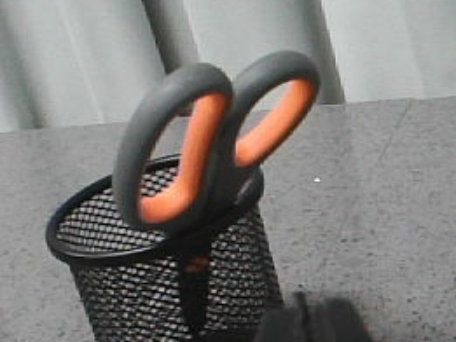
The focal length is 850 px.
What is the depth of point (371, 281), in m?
0.438
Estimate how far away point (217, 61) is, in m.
0.717
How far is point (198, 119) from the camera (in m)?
0.277
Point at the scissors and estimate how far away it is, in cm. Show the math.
Pixel: (221, 159)
Edges: (130, 223), (267, 54)
Size in the image = √((267 - 130)² + (223 - 54)²) = 218 px
Actual size ≈ 7.4 cm
Distance = focal length · actual size / size in the image = 850 · 7.4 / 218 = 28.9 cm
